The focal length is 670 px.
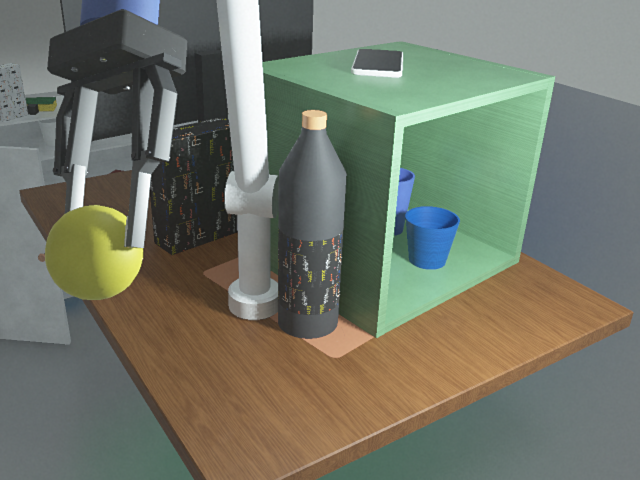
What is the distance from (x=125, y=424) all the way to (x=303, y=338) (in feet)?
4.02

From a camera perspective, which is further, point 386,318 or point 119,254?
point 386,318

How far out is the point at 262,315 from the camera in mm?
965

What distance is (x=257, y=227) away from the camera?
915 mm

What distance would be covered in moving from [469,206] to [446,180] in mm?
65

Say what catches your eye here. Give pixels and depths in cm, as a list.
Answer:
- bottle (310, 232): 85.8 cm
- box (193, 188): 111.4 cm

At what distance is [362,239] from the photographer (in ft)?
2.96

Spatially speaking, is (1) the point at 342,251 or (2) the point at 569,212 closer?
(1) the point at 342,251

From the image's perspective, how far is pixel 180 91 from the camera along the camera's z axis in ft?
4.18

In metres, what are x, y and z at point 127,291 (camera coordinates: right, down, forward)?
(-0.297, 0.080, 1.029)

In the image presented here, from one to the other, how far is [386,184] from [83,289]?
1.554ft

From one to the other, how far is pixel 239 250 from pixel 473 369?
1.181ft

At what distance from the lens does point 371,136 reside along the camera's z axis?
834 mm

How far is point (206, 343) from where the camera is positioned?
0.92 meters

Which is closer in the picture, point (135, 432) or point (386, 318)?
point (386, 318)

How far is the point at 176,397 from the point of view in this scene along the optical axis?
2.683 ft

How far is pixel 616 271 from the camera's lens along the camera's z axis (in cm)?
287.8

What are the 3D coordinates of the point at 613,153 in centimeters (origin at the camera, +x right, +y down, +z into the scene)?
(187.3, -55.2, 425.1)
